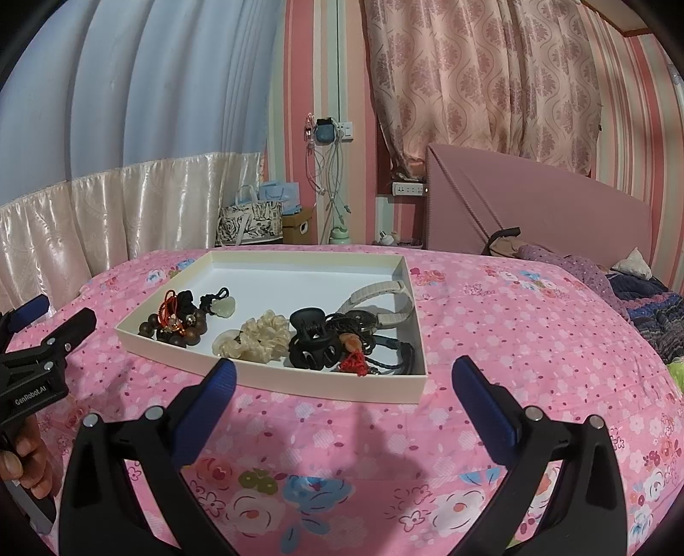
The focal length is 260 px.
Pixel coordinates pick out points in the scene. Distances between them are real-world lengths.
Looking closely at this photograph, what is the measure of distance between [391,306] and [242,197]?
101.0 cm

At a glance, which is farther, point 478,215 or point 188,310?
point 478,215

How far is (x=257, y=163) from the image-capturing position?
1.163 m

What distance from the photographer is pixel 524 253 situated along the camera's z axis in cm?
88.0

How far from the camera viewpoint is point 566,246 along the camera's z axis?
100.7 cm

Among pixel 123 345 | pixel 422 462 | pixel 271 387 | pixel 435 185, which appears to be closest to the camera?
pixel 422 462

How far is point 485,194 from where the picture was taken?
1.026m

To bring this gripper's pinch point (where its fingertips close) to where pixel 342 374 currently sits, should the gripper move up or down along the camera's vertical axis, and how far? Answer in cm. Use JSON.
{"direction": "down", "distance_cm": 2.9}

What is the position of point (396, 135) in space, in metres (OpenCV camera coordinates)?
(0.241, -0.643, 1.020)

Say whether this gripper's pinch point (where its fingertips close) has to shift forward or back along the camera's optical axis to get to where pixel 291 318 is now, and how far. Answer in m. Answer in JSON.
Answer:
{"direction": "forward", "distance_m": 0.094}

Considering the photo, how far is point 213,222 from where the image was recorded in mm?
733

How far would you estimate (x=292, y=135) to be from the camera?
1114 millimetres

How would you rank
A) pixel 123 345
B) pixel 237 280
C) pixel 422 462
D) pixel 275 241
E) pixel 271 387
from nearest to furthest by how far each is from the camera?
pixel 422 462 → pixel 271 387 → pixel 123 345 → pixel 237 280 → pixel 275 241

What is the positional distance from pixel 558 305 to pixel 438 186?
0.887 m

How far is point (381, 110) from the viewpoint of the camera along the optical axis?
979mm

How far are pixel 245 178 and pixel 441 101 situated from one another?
3.305 feet

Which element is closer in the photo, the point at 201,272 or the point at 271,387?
the point at 271,387

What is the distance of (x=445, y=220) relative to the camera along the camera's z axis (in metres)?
1.078

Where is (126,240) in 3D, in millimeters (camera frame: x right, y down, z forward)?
(-564, -108, 514)

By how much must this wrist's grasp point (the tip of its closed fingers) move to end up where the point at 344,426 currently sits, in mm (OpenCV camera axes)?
(1, 69, 42)

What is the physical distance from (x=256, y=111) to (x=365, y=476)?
1326mm

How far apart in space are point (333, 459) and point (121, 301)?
1.258ft

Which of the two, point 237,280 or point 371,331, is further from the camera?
point 237,280

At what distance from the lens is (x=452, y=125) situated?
100.8cm

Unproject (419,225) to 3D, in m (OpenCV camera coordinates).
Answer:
(0.380, -0.277, 1.241)

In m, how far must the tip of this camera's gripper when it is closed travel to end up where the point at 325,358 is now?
0.085

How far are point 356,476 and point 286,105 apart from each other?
1361 millimetres
